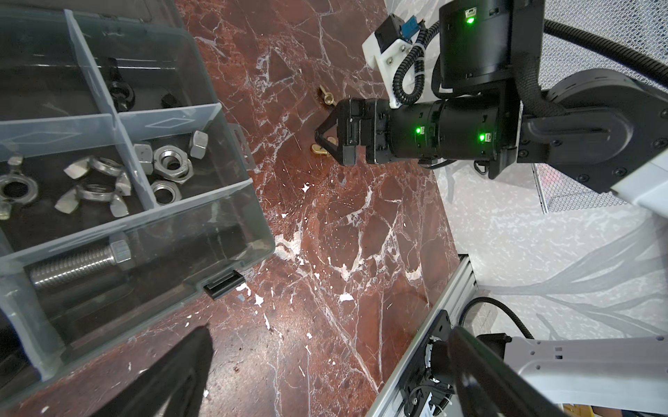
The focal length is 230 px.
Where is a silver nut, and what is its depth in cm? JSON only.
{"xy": [200, 138], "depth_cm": 21.5}
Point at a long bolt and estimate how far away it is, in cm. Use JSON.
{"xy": [61, 271], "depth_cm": 15.5}
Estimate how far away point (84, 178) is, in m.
0.178
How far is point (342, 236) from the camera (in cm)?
35.2
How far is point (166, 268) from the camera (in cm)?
20.4
